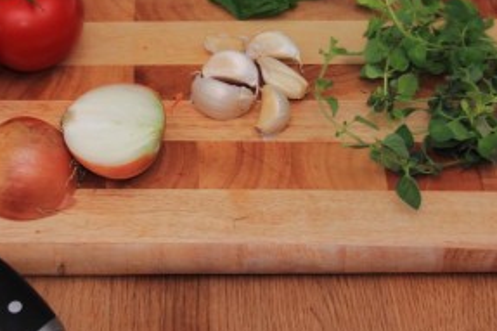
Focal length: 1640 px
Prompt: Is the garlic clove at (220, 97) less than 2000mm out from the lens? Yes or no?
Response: yes

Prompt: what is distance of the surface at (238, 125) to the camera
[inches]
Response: about 39.9in

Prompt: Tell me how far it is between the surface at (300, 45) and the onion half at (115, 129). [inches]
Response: about 6.0in

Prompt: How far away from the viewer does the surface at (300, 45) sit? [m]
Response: about 1.058m

